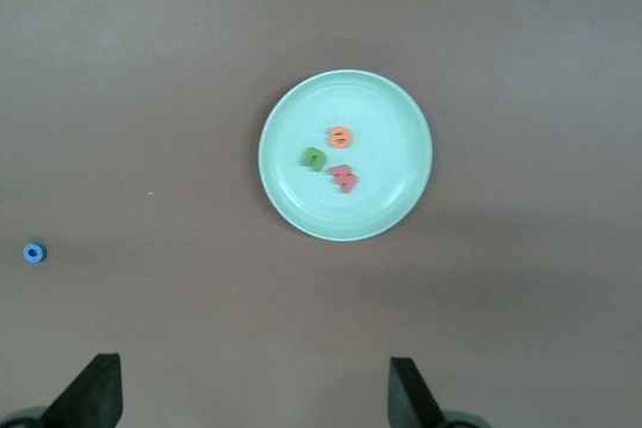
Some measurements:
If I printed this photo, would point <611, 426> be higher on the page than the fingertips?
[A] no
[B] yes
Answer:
[A]
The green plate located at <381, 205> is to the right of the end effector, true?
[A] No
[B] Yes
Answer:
[B]
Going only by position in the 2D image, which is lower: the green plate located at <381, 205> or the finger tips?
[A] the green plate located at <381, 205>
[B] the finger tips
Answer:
[B]
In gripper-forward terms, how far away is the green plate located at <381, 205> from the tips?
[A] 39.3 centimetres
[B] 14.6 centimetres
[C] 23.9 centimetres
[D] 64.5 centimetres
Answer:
[A]
